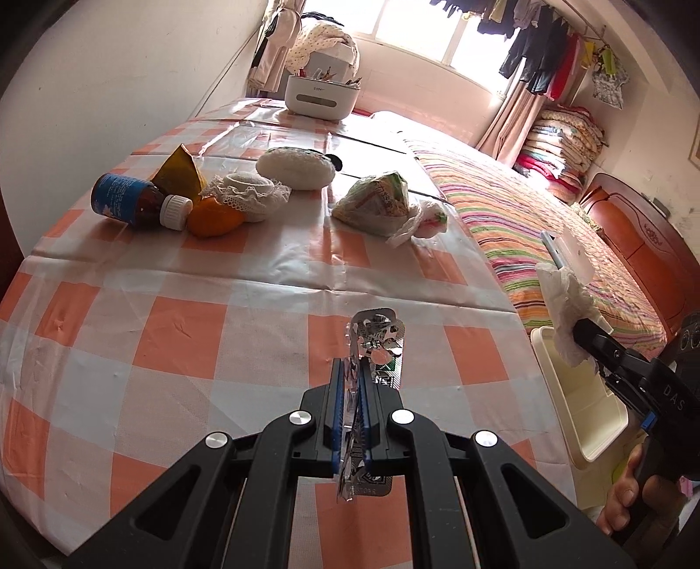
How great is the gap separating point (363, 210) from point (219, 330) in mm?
182

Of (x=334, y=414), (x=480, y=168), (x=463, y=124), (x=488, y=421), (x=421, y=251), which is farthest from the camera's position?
(x=463, y=124)

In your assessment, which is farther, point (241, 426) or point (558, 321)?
point (558, 321)

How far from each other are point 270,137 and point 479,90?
108.83 inches

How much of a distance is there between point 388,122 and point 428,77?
1.656 m

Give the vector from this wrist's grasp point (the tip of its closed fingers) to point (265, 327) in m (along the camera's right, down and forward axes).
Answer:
(-0.055, -0.015, 0.040)

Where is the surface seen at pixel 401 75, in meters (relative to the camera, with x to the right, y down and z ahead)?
(0.487, -2.099, 1.874)

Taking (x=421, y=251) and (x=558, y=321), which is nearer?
(x=558, y=321)

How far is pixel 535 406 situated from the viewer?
18.4 centimetres

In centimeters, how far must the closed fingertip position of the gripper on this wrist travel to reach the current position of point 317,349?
4.6

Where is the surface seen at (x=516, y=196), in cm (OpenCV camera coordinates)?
(51.7, -31.3, 67.9)

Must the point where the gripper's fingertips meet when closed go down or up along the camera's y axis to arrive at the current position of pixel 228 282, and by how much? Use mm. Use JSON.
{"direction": "up", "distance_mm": 45}

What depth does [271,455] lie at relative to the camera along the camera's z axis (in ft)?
0.202

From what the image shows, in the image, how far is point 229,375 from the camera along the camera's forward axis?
5.54 inches

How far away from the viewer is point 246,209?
0.208m

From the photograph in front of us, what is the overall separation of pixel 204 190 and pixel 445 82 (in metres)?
2.850

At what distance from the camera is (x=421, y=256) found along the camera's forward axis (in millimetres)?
283

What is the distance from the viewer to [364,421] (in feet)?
0.271

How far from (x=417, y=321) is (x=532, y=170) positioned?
2.783 m

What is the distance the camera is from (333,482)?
0.116 meters

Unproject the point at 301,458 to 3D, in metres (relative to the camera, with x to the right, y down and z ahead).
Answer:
(-0.014, 0.046, 0.065)

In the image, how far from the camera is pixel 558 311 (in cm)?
14.3

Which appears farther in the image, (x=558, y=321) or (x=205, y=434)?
(x=558, y=321)

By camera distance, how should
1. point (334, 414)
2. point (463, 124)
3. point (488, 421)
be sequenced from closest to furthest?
point (334, 414)
point (488, 421)
point (463, 124)

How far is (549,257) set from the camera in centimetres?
42.5

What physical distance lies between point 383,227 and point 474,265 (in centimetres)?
12.9

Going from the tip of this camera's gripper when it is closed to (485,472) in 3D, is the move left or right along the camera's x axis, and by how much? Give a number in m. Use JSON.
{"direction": "right", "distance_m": 0.035}
